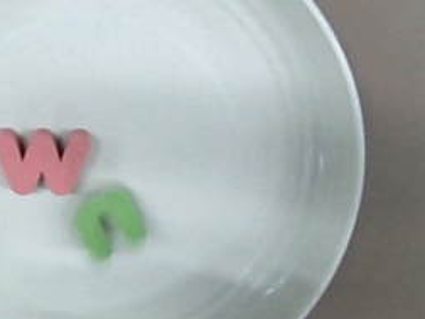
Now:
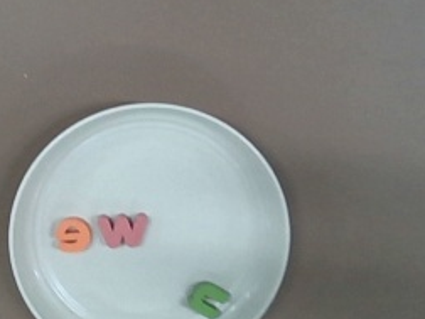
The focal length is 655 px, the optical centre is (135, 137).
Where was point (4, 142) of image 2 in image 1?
out of view
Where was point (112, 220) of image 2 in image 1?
[23, 140]
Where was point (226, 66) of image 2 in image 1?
out of view
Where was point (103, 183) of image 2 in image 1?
[9, 66]
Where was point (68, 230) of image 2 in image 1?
out of view
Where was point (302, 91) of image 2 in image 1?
out of view
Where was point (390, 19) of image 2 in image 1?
out of view
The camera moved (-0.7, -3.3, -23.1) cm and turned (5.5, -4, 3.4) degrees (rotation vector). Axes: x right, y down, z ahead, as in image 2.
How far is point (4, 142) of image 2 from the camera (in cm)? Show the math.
In image 1: out of view, so can't triangulate
Depth by eye ~ 47.1 cm
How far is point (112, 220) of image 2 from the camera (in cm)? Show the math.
In image 1: (23, 140)
Lens distortion: small
With the camera's turn undone = (23, 140) rotated by (-5.5, 4, -3.4) degrees = (71, 208)
Disparity in x = 71 - 112 = -41 px
Pixels from centre = 71 - 135 = -64 px
Depth = (focal length * move right - pixels from centre * move ahead) / disparity = (655 * (-0.7) - (-64) * (-23.1)) / (-41) = (-458.5 - 1478.4) / (-41) = -1936.9 / (-41) = 47.2 cm
